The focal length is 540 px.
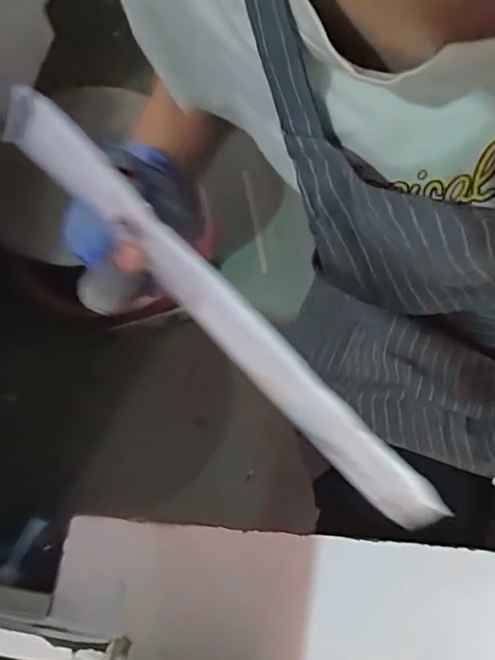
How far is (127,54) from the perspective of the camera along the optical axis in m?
1.274

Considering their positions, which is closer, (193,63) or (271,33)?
(271,33)

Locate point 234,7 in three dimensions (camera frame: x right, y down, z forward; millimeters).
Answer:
(-6, -142, 244)

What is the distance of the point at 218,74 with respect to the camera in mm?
318

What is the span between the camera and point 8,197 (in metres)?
0.864

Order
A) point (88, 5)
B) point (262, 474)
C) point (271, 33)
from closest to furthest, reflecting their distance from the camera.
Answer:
point (271, 33) < point (262, 474) < point (88, 5)

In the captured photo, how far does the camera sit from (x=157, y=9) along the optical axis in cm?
29.8

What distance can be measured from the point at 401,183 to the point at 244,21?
3.98 inches

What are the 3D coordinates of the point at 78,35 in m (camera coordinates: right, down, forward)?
(-0.362, -0.633, 1.205)

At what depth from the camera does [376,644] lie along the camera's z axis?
42.9 centimetres

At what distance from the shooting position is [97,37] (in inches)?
49.07

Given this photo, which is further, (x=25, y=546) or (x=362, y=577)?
(x=25, y=546)

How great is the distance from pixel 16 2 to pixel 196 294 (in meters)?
1.006

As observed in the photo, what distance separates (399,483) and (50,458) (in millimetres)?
1012

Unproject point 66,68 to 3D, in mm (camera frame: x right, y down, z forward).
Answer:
(-370, -536, 1150)

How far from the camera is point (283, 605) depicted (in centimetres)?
35.2

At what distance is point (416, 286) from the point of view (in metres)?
0.366

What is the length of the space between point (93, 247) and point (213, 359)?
58.6cm

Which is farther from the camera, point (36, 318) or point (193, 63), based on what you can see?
point (36, 318)

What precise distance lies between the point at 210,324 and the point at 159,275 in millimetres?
34

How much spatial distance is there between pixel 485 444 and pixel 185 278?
0.290m

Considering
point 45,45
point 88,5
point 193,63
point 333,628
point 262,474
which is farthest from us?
point 88,5

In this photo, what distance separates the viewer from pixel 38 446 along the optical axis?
111.2 cm
